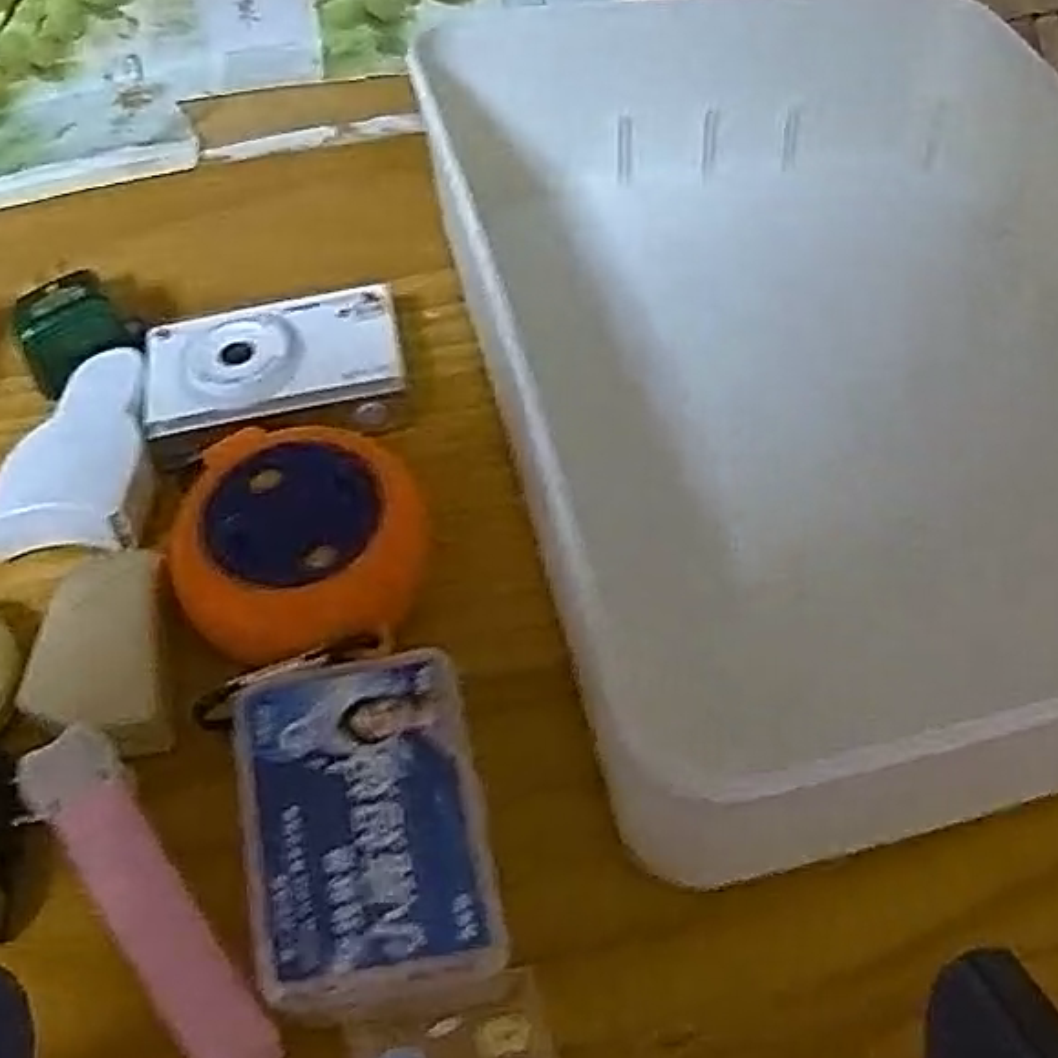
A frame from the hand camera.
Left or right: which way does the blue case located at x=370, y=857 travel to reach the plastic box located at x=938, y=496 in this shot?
Right.
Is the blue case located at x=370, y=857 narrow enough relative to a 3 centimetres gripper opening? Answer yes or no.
No.
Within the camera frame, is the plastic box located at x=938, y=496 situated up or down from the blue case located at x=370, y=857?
Up.
